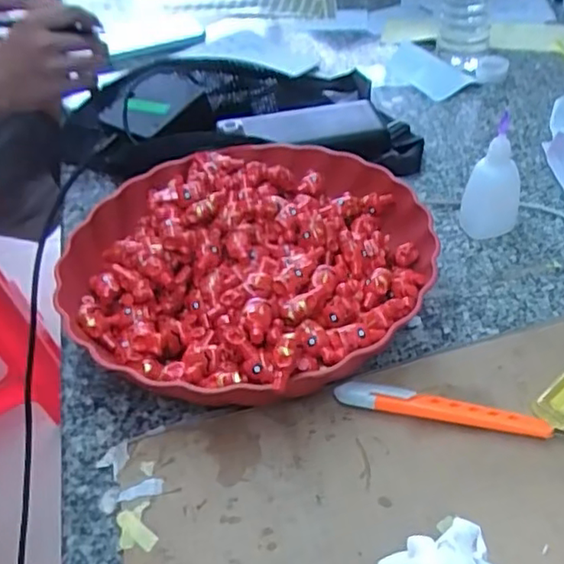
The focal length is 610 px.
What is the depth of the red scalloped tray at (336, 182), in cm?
42.1
